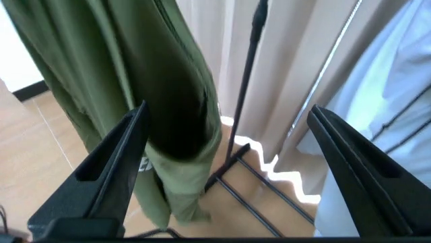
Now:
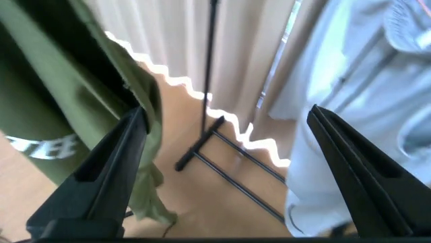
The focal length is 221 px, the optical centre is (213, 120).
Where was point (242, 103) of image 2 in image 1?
[269, 133]
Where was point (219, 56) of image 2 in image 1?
[250, 86]
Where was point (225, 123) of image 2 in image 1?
[251, 151]
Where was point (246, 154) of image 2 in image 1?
[270, 185]
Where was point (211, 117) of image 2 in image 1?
[237, 143]
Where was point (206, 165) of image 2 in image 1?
[228, 192]
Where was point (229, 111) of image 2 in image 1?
[256, 139]
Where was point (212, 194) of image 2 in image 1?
[232, 223]
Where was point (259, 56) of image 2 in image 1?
[292, 89]
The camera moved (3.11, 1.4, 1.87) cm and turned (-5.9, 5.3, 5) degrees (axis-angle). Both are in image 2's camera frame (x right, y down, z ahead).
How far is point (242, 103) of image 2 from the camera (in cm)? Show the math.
Same point in image 1: (269, 133)
Lens distortion: small
With the camera's turn undone = (269, 133) rotated by (5.9, -5.3, -5) degrees = (248, 106)
Shift in x = 248 - 242 = 6 px, too small to triangulate
Depth by eye ≈ 104.6 cm
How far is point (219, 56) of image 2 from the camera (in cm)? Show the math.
Same point in image 1: (250, 86)
Lens distortion: small
With the camera's turn undone = (250, 86) rotated by (5.9, -5.3, -5) degrees = (226, 60)
Shift in x = 226 - 219 = 7 px, too small to triangulate
Depth by eye ≈ 92.9 cm
